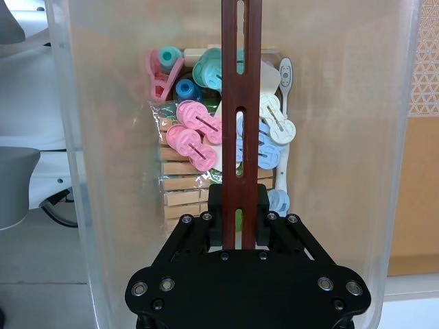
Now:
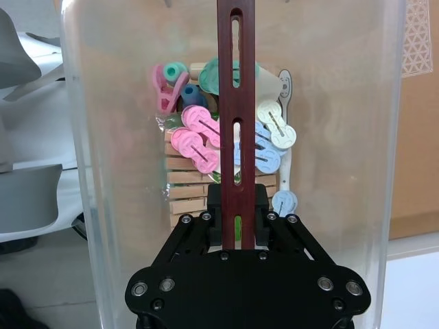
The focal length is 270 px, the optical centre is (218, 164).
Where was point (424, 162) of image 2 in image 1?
[436, 204]
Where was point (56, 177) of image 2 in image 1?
[32, 167]
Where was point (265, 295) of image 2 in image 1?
on the gripper
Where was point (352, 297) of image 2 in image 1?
on the gripper
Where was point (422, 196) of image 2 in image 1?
[425, 238]
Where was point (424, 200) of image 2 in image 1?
[427, 242]
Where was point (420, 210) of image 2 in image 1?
[420, 251]
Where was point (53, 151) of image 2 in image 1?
[29, 128]
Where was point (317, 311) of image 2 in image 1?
on the gripper
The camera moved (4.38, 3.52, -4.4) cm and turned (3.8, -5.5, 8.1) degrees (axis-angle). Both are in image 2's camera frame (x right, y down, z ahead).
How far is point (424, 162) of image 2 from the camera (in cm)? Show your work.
In image 1: (436, 204)
Lens distortion: small
Without the rotation = (436, 204) rotated by (-3.8, 5.5, -8.1) degrees = (490, 191)
Shift in x = 490 - 424 = 66 px
Pixels from centre = 490 - 218 = 272 px
Depth = (focal length * move right - pixels from centre * move ahead) / shift = (270 * 4.38 - 272 * (-4.4)) / 66 = (1182.6 - (-1196.8)) / 66 = 2379.4 / 66 = 36.1 cm
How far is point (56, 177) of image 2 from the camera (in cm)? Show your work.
In image 1: (32, 167)
Lens distortion: small
Without the rotation = (32, 167) rotated by (-3.8, 5.5, -8.1) degrees = (70, 207)
Shift in y = 207 - 177 = 30 px
Pixels from centre = 207 - 164 = 43 px
Depth = (focal length * move down - pixels from centre * move ahead) / shift = (270 * 3.52 - 43 * (-4.4)) / 30 = (950.4 - (-189.2)) / 30 = 1139.6 / 30 = 38.0 cm
